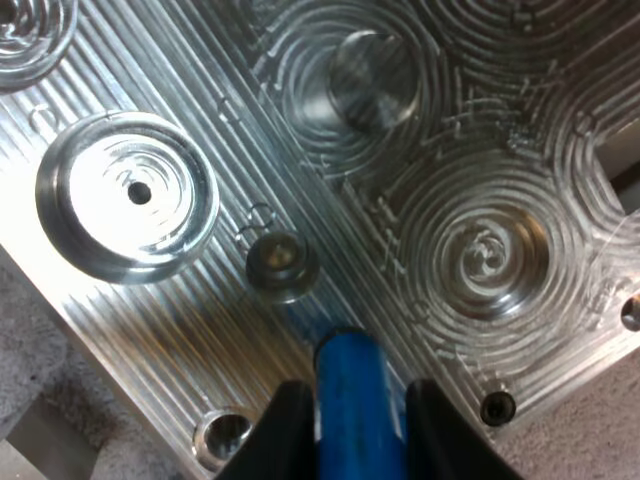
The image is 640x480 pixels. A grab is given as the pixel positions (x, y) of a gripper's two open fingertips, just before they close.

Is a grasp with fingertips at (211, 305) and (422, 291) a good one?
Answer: No

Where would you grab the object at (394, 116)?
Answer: [[318, 0], [373, 172]]

